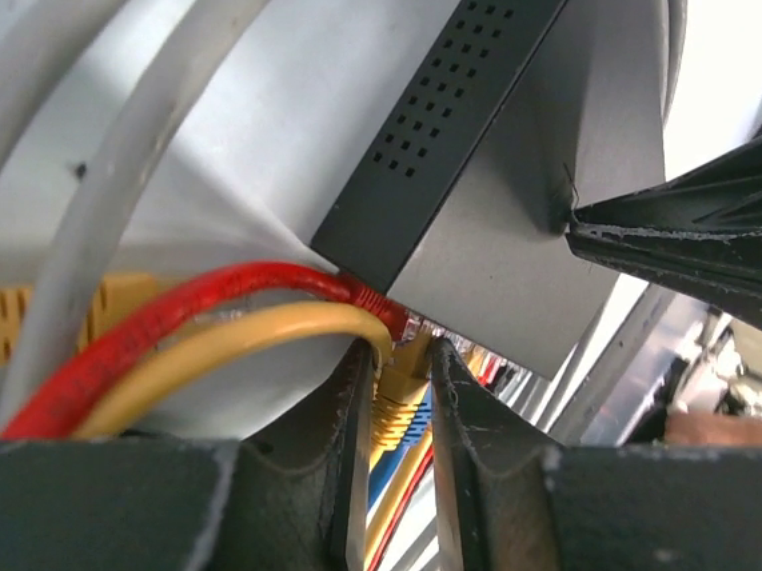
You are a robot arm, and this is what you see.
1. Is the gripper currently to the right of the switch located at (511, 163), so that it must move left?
No
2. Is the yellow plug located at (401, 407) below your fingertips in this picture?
Yes
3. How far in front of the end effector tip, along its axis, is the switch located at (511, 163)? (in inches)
0.6 inches
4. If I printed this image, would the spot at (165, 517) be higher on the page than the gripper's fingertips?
No
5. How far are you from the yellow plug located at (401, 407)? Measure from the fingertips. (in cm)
1.7 centimetres
